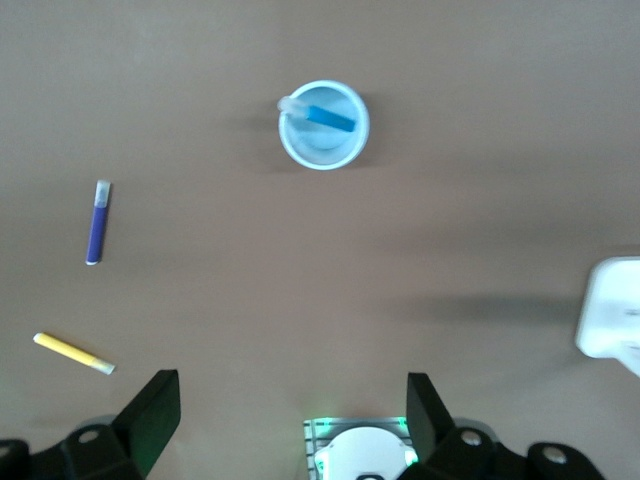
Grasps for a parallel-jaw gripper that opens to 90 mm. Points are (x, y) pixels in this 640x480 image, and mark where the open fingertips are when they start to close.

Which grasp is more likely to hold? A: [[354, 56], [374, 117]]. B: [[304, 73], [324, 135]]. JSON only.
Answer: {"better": "B", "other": "slips"}

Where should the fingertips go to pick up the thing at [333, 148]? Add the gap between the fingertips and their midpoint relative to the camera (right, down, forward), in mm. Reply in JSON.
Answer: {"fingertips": [[315, 68], [324, 138]], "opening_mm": 73, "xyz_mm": [-3, -149, 419]}

